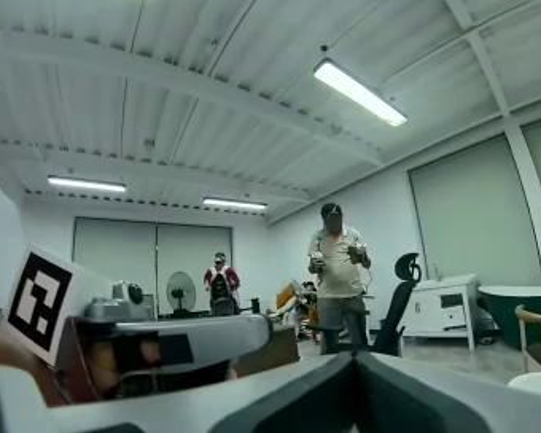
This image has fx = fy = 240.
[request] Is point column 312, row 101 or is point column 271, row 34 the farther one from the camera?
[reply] point column 312, row 101
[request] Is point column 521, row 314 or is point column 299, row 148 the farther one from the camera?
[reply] point column 299, row 148
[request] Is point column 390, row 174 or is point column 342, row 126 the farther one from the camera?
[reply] point column 390, row 174
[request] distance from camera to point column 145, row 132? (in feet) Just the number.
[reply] 10.0
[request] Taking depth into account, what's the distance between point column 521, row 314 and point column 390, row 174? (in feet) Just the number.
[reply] 10.4
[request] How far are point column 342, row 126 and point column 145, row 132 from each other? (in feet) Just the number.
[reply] 8.2
